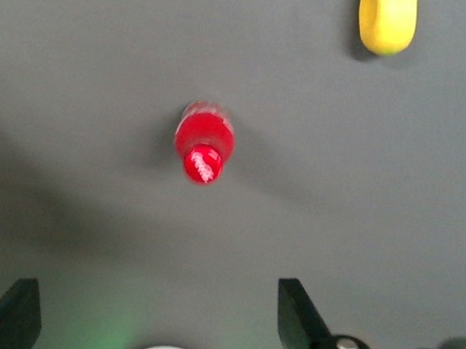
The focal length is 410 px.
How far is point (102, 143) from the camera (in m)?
0.463
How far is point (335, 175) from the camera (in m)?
0.461
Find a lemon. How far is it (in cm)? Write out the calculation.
Pixel: (388, 2)
Edges: (359, 9), (417, 9)
Apparent span = 417 - 359 = 58 px
Physical span ≈ 5.2 cm
Distance from the camera = focal length * physical span / apparent span = 410 * 5.2 / 58 = 36.8 cm
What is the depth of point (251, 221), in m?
0.478
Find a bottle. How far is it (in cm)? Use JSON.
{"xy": [203, 136], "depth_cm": 30.6}
